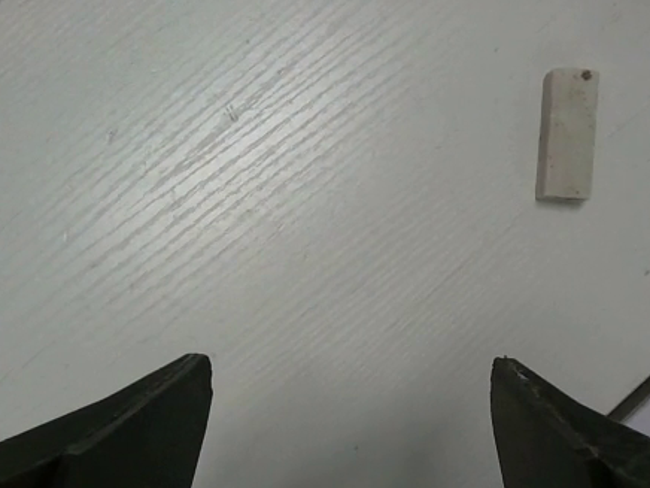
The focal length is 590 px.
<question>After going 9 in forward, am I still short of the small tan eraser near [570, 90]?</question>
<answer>No</answer>
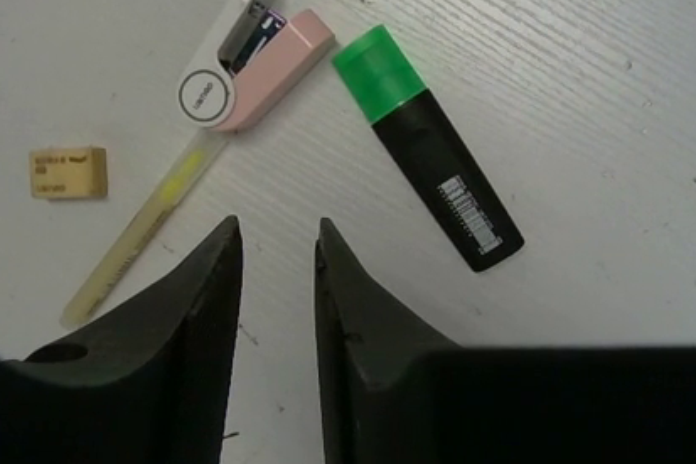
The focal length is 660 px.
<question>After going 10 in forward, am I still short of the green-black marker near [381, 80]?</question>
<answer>No</answer>
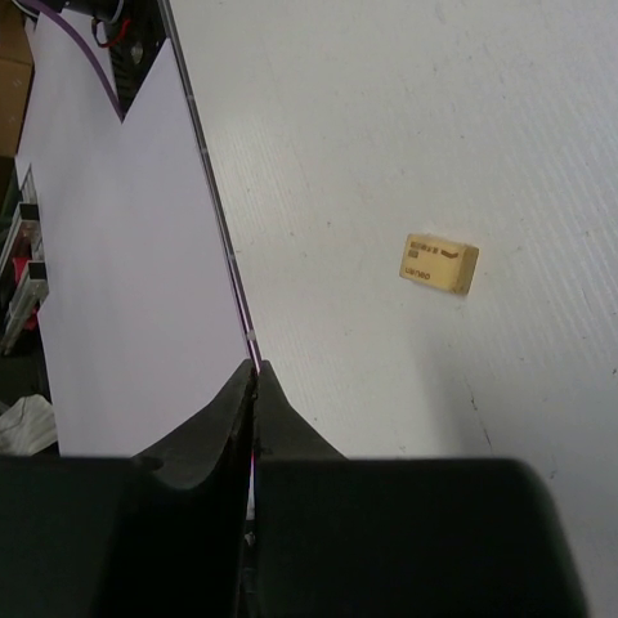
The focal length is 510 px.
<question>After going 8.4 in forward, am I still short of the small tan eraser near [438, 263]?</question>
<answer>No</answer>
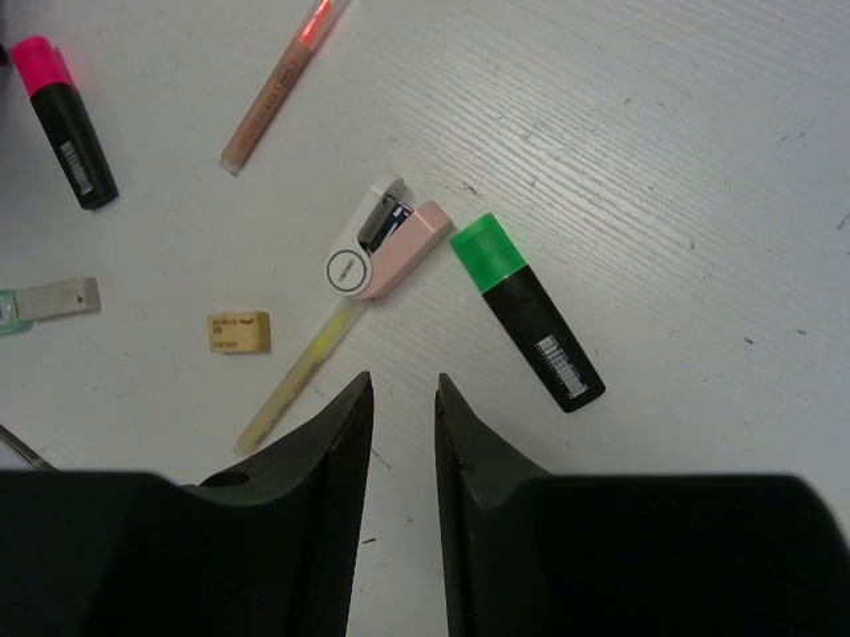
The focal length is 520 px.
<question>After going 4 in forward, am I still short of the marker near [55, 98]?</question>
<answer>Yes</answer>
